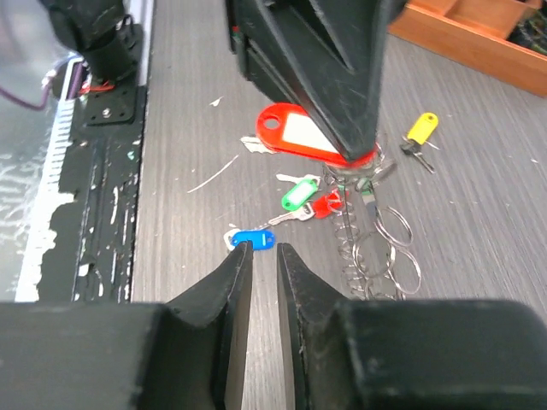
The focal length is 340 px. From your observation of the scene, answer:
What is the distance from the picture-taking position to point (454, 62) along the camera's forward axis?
483 mm

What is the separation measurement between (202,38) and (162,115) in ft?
0.52

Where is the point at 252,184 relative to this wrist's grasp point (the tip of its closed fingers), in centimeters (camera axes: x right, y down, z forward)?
(-1.8, -4.7, 26.6)

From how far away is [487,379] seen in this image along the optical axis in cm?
3.0

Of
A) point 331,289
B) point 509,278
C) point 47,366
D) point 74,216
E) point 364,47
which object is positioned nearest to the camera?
point 47,366

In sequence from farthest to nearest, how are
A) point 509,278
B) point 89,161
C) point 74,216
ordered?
point 89,161 > point 74,216 > point 509,278

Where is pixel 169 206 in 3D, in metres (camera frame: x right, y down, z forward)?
(-0.121, -0.003, 0.409)

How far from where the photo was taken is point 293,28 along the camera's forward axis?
141mm

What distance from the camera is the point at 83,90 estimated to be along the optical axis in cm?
49.3

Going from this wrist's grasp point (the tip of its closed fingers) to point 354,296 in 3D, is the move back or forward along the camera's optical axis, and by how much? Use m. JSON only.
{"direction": "forward", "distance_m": 0.204}

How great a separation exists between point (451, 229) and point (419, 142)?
11.7 centimetres

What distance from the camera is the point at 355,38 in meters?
0.14

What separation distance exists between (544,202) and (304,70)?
0.40 m

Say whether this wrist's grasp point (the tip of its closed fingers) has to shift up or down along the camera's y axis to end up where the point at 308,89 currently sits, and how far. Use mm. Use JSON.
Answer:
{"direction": "up", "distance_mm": 64}

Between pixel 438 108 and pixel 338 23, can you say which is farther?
pixel 438 108

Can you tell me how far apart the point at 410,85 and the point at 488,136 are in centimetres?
12.2

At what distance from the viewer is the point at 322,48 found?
5.44 inches

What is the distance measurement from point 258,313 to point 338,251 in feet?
0.36

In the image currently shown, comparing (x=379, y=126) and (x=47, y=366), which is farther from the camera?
(x=379, y=126)

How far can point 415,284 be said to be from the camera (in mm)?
355

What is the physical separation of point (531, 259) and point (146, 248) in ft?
1.40

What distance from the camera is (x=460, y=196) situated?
395 millimetres

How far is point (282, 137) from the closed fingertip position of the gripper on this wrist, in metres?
0.05

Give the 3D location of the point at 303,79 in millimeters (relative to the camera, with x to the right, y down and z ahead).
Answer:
(13, -50, 128)

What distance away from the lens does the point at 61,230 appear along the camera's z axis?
400 mm

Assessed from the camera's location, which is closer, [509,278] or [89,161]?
[509,278]

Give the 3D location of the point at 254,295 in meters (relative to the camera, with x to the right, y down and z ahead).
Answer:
(-0.016, 0.092, 0.360)
